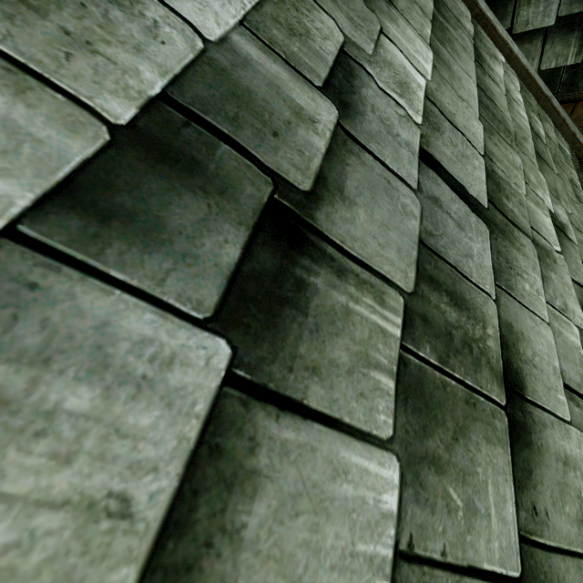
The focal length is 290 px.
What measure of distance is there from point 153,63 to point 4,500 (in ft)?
4.34

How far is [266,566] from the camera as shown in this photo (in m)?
0.75

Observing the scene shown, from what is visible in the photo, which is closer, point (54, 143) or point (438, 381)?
point (54, 143)

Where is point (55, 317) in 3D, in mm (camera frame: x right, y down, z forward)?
(-553, 61, 682)

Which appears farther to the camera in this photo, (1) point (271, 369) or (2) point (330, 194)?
(2) point (330, 194)

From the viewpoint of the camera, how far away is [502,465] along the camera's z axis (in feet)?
4.53

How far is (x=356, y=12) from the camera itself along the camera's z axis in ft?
7.25

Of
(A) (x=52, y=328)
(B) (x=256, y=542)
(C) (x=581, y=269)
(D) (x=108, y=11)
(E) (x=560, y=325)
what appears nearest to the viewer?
(A) (x=52, y=328)

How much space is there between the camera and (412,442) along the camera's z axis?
3.77 ft

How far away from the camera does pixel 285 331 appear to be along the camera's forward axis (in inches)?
39.3

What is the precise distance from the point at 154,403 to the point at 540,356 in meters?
2.41

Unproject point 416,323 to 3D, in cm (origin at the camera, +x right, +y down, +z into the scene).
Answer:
(60, 15, 139)

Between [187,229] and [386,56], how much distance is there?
2.38 metres

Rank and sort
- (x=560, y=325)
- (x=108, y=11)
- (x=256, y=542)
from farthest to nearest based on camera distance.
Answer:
(x=560, y=325)
(x=108, y=11)
(x=256, y=542)

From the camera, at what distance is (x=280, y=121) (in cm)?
133

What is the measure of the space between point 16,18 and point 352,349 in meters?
1.49

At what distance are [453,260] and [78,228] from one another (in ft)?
6.03

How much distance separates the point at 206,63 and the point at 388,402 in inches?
61.7

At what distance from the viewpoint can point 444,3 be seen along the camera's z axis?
3.94 metres

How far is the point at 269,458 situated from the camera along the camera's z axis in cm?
84

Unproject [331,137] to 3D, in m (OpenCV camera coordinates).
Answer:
(0.20, -0.79, 1.49)

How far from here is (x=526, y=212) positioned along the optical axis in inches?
112
